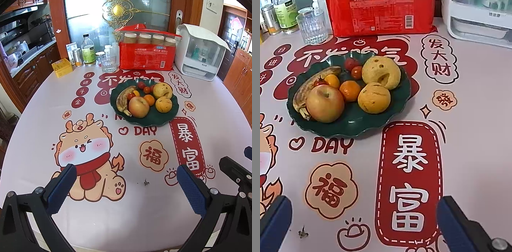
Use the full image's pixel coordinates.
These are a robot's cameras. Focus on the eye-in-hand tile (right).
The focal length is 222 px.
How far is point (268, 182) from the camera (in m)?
0.338
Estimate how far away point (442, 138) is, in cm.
35.1
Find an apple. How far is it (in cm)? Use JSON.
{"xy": [325, 103], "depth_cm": 35.4}
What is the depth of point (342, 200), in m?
0.309
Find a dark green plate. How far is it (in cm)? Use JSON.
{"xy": [392, 112], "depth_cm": 36.9}
